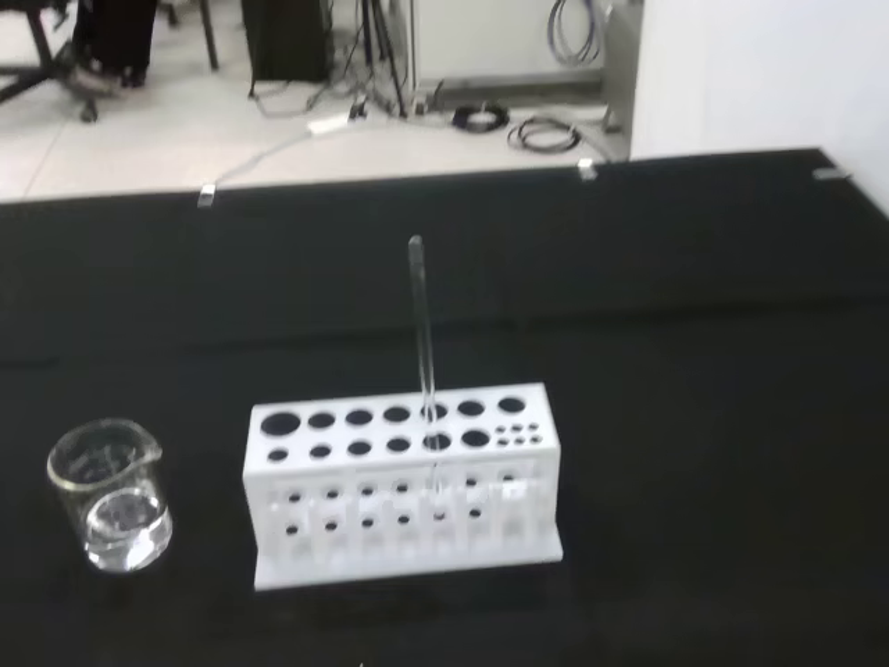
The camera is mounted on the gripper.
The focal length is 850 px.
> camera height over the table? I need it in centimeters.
53.3
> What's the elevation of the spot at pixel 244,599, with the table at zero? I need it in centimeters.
0.0
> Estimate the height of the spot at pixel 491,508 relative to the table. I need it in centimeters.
4.3
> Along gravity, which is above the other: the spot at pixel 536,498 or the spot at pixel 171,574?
spot at pixel 536,498
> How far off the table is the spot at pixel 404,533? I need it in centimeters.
1.9
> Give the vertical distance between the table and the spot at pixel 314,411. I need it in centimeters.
8.8
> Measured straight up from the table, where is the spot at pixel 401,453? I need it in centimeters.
8.8
